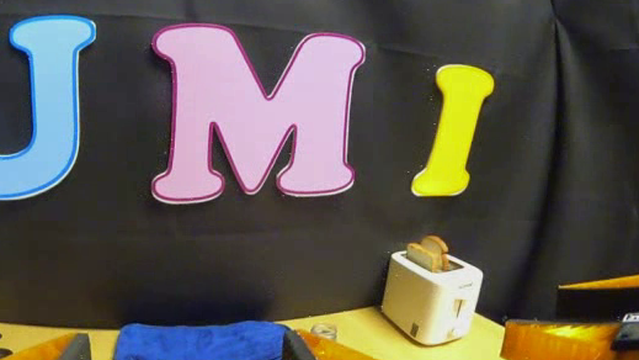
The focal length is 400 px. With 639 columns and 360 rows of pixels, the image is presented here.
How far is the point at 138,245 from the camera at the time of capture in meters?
0.588

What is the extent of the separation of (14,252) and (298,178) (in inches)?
19.99

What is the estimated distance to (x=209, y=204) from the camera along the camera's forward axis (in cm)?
61.4

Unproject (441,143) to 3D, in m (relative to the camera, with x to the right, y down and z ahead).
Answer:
(0.250, -0.077, 0.768)

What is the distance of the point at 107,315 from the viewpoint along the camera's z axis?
0.608 metres

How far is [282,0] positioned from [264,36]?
0.080m

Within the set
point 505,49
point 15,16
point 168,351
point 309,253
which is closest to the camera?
point 15,16

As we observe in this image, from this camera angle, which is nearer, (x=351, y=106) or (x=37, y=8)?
(x=37, y=8)

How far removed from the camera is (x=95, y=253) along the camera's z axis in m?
0.561

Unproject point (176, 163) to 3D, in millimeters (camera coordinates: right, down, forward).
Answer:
(-215, -28, 566)

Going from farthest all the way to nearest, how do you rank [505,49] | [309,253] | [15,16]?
[505,49], [309,253], [15,16]

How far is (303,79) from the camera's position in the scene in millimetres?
619

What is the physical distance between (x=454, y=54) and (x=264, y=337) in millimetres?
718

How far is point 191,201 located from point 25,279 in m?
0.343

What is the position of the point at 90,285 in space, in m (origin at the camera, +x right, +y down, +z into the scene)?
(-0.380, 0.217, 0.576)

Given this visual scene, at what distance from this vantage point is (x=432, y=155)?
2.518 ft

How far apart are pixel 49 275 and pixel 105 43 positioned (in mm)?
455

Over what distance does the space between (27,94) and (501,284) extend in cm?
108.7

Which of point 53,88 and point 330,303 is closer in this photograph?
point 53,88

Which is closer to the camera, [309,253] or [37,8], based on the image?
[37,8]

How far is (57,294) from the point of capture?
0.557 m

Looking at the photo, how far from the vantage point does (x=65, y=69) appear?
0.454m

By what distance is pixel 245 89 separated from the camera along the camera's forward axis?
1.897ft
